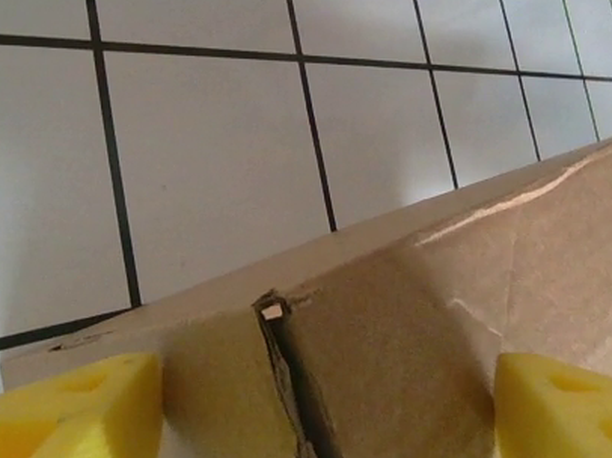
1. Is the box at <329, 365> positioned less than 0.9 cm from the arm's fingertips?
no
